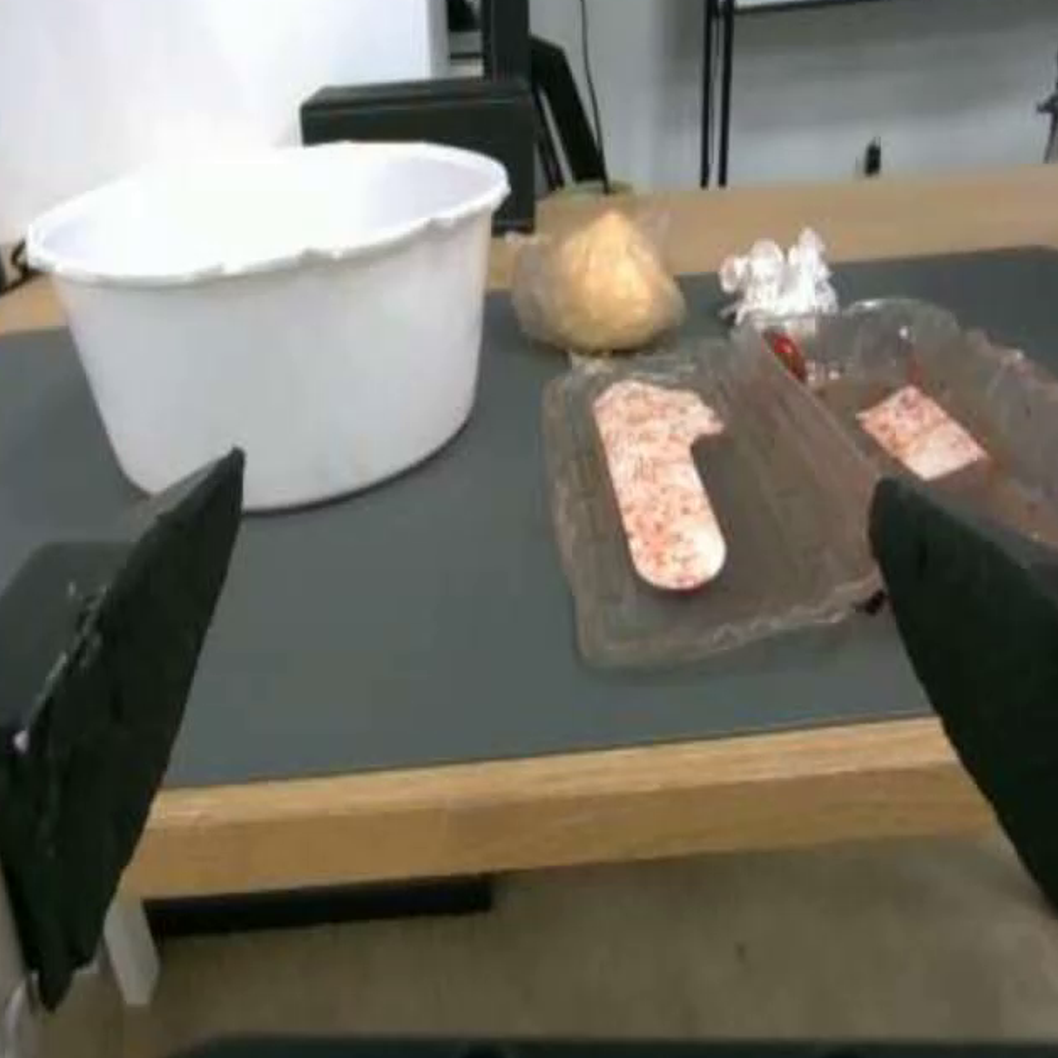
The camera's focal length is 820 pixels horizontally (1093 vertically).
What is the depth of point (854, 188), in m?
0.765
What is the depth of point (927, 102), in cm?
282.1
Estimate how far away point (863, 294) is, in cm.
53.9
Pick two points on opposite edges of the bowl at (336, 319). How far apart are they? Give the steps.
Real size ≈ 18.2 cm
Edge pixels: (78, 352), (485, 301)
Apparent size = sqrt((485 - 78)^2 + (352 - 301)^2) = 410 px
